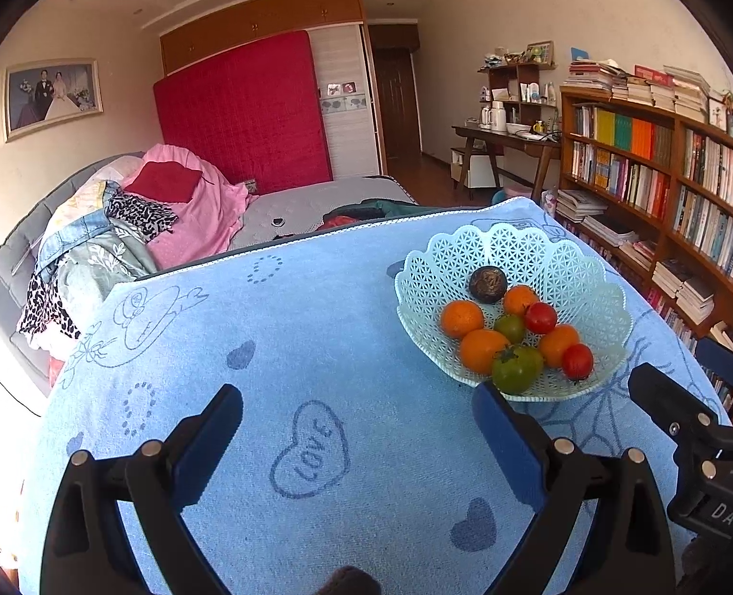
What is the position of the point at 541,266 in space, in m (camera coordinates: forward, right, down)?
(0.283, 0.194, -0.035)

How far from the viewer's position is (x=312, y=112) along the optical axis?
8.096ft

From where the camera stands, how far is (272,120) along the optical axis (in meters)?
2.44

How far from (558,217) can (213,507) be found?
2.05 metres

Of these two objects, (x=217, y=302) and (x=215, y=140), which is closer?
(x=217, y=302)

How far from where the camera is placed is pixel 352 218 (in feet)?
2.86

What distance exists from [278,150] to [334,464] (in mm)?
3033

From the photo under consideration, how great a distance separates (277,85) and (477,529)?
321.7cm

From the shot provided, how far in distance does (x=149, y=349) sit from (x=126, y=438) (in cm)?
12.2

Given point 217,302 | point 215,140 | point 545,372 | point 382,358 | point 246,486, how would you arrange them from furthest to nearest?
point 215,140, point 217,302, point 382,358, point 545,372, point 246,486

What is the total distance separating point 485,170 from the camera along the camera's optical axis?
2528mm

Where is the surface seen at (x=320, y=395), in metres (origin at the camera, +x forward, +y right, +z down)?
(0.230, -0.038, 0.081)

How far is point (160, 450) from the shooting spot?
61mm

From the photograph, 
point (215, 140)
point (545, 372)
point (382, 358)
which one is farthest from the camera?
point (215, 140)

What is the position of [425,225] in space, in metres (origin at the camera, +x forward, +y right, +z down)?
(0.460, 0.095, -0.116)

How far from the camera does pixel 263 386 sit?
9.44 inches

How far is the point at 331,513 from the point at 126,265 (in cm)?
100.2

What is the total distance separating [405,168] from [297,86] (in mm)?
2079

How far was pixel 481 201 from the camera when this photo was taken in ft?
8.56

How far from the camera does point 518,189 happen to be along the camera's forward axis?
1.95 metres

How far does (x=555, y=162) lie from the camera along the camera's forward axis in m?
1.49

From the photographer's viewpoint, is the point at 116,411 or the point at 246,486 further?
the point at 116,411
